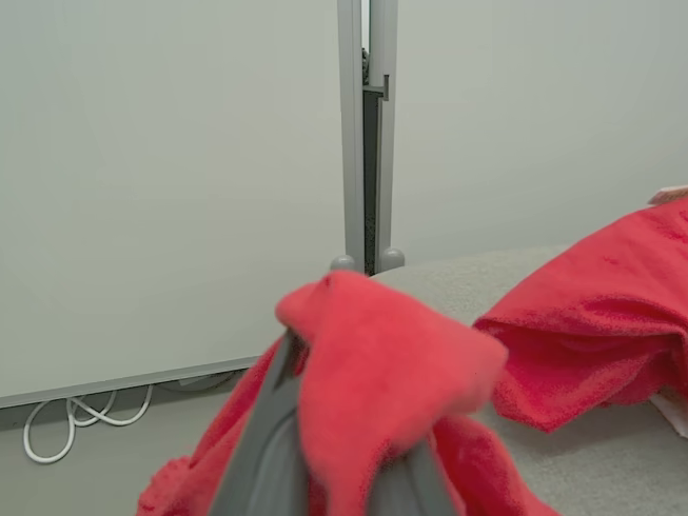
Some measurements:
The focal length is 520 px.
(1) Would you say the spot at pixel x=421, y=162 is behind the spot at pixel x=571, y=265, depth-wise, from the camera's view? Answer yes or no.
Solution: Yes
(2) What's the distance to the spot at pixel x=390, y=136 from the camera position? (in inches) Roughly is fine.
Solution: The camera sees the spot at pixel x=390, y=136 at a depth of 29 inches.
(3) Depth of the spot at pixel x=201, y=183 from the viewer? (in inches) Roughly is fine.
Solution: From where the picture was taken, the spot at pixel x=201, y=183 is about 28 inches away.
